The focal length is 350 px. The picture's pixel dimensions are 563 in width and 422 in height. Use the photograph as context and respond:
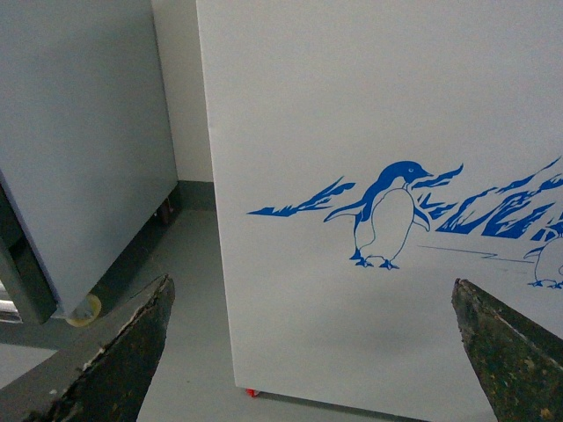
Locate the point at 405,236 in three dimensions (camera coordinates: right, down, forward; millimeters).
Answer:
(132, 22, 373)

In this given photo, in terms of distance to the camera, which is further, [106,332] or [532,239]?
[532,239]

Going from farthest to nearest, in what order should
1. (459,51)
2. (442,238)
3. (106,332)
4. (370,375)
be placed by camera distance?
(370,375), (442,238), (459,51), (106,332)

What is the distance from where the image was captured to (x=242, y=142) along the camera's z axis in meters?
0.348

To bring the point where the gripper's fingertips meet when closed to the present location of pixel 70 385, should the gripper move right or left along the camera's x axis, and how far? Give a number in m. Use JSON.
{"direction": "left", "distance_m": 0.045}

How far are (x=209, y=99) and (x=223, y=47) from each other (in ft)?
0.160

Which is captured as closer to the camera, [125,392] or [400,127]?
[125,392]

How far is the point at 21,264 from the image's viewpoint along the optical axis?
538mm

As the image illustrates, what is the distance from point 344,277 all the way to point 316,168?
0.466 feet

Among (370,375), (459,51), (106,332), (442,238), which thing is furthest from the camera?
(370,375)

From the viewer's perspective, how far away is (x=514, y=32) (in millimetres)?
267

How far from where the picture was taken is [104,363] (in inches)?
2.63

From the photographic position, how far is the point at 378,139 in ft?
1.052

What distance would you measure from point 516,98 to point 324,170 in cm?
17.2

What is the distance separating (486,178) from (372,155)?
0.107 m

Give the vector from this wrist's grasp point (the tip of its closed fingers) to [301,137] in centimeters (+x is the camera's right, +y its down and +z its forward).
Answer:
(1.0, -9.6, 23.2)

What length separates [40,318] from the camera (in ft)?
1.918

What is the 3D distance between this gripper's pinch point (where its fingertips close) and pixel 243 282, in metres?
0.356

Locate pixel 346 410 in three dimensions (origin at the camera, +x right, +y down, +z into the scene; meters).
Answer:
(0.103, 0.308, 0.553)

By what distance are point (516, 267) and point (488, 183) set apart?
108 mm

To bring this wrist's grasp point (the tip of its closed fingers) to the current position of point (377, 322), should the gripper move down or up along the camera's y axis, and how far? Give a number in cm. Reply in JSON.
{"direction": "down", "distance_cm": 11.2}

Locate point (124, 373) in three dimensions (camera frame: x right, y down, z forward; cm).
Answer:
(-3.4, 3.4, 7.5)

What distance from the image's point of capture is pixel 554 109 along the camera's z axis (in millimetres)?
287

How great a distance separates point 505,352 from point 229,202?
33.3 centimetres

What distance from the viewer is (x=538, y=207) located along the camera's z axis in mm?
328

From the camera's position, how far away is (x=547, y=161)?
307mm

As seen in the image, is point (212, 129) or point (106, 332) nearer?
point (106, 332)
